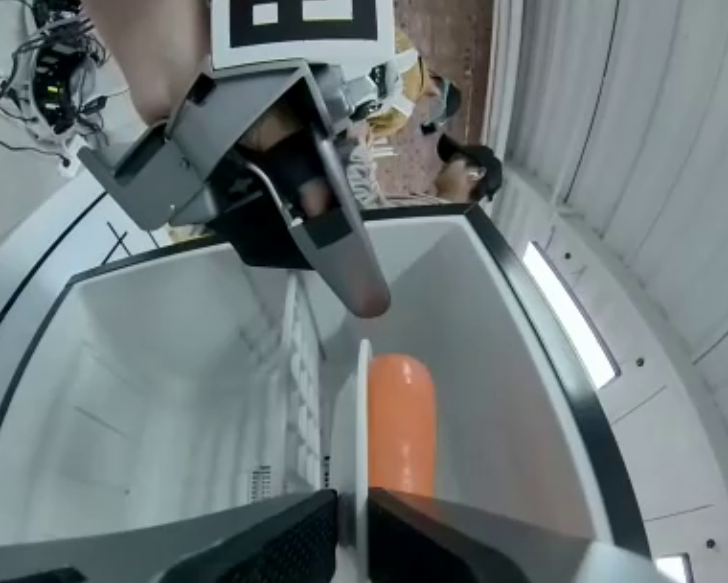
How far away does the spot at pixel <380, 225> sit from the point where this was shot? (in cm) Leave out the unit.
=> 25.2
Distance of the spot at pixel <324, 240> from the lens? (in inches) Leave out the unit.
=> 5.7
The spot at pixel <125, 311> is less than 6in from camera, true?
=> Nope
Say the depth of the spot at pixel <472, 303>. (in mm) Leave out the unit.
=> 232
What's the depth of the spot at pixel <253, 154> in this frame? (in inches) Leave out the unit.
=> 5.2
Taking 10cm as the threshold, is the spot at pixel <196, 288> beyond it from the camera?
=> Yep
